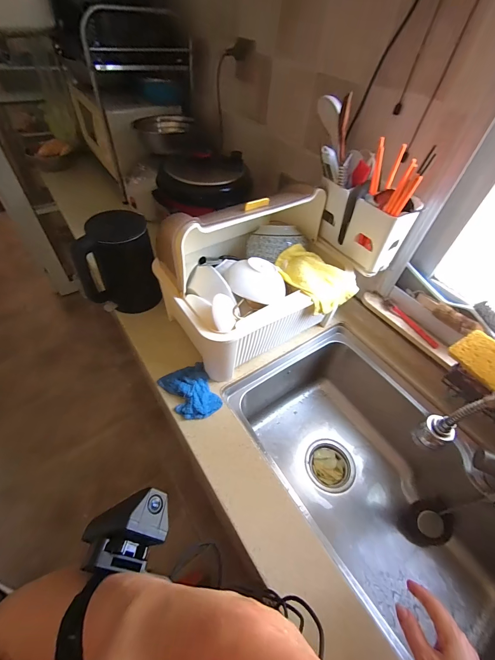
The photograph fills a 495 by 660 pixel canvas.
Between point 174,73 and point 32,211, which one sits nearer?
point 174,73

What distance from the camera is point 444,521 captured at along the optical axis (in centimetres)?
69.9

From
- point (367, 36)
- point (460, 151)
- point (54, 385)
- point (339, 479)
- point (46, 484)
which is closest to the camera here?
point (460, 151)

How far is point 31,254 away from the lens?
162.8 cm

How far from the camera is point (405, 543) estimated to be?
69.8 cm

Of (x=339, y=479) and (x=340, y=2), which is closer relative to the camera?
(x=340, y=2)

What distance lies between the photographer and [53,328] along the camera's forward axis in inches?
61.36

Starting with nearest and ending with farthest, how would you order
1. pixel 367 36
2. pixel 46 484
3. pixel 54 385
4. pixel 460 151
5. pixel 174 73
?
pixel 460 151 → pixel 367 36 → pixel 174 73 → pixel 46 484 → pixel 54 385

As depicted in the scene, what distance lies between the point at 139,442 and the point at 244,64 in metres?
1.50

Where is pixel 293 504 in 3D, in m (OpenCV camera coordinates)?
(0.085, 0.321, 0.524)

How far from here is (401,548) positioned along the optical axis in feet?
2.27

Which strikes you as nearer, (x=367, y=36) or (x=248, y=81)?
(x=367, y=36)

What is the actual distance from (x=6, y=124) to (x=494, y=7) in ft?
5.75

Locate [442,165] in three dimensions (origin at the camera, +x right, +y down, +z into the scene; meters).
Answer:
(0.378, -0.319, 0.553)

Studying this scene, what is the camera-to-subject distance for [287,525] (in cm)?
50.4

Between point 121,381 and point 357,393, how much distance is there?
1.17m

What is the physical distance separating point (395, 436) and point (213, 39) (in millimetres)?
1325

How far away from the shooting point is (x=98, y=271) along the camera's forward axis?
0.70 m

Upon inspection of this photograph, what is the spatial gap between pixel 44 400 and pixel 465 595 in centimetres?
170.0

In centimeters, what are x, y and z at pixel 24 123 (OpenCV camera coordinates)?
(-104.9, -97.2, 134.4)

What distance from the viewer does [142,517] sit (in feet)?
0.62

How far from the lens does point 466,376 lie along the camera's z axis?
513 millimetres

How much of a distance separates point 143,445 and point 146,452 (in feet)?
0.12
